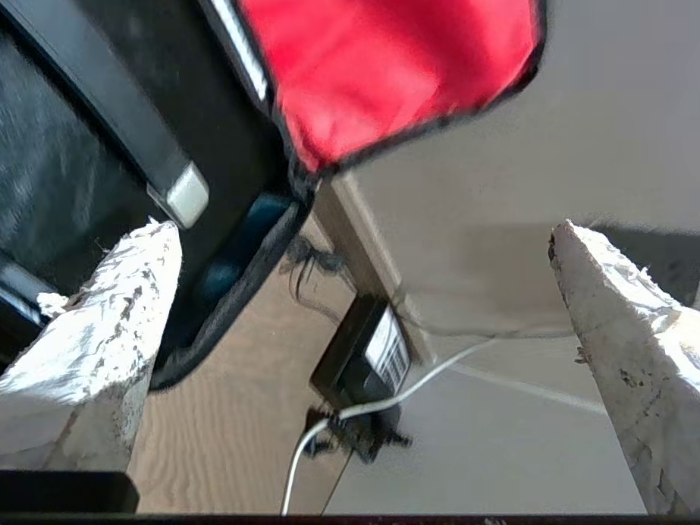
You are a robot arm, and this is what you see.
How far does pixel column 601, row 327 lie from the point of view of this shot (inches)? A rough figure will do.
~4 in

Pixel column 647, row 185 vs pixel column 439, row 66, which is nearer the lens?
Pixel column 439, row 66

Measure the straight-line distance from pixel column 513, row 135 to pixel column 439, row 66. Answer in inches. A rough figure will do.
~4 in

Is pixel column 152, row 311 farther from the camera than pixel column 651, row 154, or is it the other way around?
Pixel column 651, row 154

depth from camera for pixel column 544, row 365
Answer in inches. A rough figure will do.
~28 in

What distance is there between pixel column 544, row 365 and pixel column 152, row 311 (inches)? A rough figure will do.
~28 in

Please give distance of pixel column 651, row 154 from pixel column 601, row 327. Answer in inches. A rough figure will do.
~13 in

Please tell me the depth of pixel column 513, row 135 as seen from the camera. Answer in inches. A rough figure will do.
~16 in

